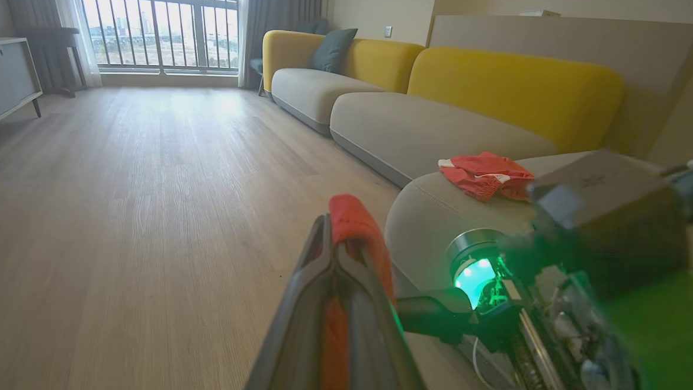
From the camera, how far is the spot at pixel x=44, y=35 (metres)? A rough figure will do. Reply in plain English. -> The picture puts the spot at pixel x=44, y=35 at a depth of 2.1 m.
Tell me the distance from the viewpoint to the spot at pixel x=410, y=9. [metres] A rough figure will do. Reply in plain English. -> The distance between the lens and the spot at pixel x=410, y=9 is 2.3 m.
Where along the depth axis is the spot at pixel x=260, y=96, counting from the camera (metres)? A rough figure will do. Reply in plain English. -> The depth of the spot at pixel x=260, y=96 is 3.0 m.
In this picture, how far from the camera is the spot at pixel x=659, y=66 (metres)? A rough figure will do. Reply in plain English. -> The z-distance from the camera to the spot at pixel x=659, y=66 is 1.2 m.
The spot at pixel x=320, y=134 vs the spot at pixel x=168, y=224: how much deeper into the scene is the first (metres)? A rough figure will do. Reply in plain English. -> The spot at pixel x=320, y=134 sits deeper in the scene than the spot at pixel x=168, y=224, by 1.1 m.
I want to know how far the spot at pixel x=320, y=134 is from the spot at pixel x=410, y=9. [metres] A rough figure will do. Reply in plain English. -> The distance separating the spot at pixel x=320, y=134 and the spot at pixel x=410, y=9 is roughly 1.3 m.
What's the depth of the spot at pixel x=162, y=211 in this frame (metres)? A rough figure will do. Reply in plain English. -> From where the picture was taken, the spot at pixel x=162, y=211 is about 1.1 m away.
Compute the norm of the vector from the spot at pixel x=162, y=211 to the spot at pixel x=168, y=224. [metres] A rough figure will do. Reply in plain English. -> The distance separating the spot at pixel x=162, y=211 and the spot at pixel x=168, y=224 is roughly 0.1 m.
